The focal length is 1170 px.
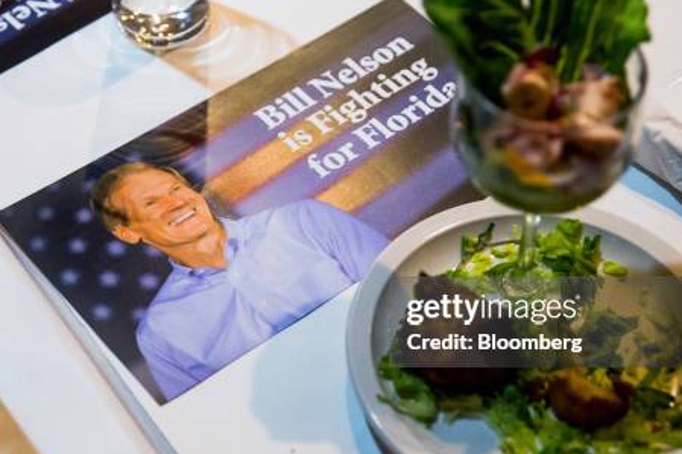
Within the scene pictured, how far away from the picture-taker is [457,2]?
0.58 metres

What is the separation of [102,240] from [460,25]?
31 centimetres

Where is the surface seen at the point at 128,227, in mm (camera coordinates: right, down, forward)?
(-139, 0, 765)

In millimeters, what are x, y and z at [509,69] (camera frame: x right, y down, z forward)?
(83, -78, 578)

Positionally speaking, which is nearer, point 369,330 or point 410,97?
point 369,330

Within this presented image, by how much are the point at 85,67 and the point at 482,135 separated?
40 cm

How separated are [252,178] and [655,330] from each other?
28cm

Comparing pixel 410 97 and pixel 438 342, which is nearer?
pixel 438 342

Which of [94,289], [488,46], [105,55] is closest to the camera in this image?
[488,46]

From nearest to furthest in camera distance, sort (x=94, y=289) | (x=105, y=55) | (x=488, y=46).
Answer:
(x=488, y=46), (x=94, y=289), (x=105, y=55)

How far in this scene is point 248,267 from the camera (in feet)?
2.45

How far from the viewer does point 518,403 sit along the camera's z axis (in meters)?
0.64

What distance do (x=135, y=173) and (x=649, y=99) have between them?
0.36m

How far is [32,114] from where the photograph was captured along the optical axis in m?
0.84

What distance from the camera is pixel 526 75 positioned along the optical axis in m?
0.55

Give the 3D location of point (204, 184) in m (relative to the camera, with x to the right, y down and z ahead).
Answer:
(-0.09, -0.03, 0.79)

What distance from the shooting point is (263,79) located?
0.85m

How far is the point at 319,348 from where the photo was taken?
711 mm

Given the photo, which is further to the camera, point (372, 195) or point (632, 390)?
point (372, 195)

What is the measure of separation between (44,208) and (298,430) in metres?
0.24

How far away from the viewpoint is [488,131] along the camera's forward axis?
21.9 inches

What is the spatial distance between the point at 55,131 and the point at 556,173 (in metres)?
0.41

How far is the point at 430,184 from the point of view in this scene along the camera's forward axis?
79 cm
